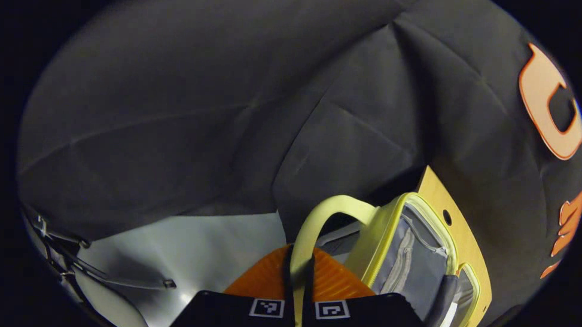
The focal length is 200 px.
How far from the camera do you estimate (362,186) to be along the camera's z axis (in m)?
0.62

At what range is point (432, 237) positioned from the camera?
210mm

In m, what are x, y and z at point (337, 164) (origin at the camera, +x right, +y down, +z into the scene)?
(0.150, 0.002, 0.605)

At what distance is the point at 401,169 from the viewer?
554 millimetres

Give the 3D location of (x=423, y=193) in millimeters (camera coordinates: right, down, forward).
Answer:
(333, 85, 396)

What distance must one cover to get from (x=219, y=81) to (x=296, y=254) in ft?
1.05

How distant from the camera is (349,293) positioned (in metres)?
0.07

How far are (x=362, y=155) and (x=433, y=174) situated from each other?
24.7 cm

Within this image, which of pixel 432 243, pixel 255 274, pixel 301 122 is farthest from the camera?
pixel 301 122

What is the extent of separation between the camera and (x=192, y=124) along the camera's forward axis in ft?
1.08

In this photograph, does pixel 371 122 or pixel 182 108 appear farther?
pixel 371 122

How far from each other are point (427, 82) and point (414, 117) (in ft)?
0.41

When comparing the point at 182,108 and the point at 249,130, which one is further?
the point at 249,130

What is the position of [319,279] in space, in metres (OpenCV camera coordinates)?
(0.015, 0.075, 0.090)

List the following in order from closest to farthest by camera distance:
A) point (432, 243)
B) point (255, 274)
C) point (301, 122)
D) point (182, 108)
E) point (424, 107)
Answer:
1. point (255, 274)
2. point (432, 243)
3. point (182, 108)
4. point (424, 107)
5. point (301, 122)

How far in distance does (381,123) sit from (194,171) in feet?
1.73

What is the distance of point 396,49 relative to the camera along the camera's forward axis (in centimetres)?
34.1

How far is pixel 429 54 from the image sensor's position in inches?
11.71

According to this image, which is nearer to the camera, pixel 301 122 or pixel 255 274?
pixel 255 274

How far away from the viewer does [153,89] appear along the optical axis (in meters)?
0.22

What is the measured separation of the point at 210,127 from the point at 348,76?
362mm

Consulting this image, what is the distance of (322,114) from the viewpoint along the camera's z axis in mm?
521

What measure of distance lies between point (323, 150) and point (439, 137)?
0.36 m
